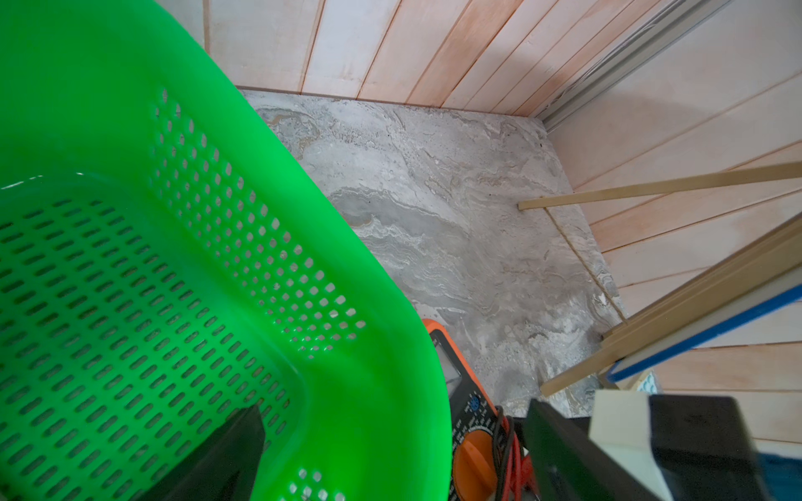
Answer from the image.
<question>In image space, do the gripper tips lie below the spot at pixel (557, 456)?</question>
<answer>No.</answer>
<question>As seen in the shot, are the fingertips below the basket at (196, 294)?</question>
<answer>Yes.</answer>
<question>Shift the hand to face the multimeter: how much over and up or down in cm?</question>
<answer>Right by 6.2cm / down by 12.3cm.</answer>
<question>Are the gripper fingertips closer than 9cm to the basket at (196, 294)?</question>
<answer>No.</answer>
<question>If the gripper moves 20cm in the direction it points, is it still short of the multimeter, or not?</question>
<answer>No.</answer>
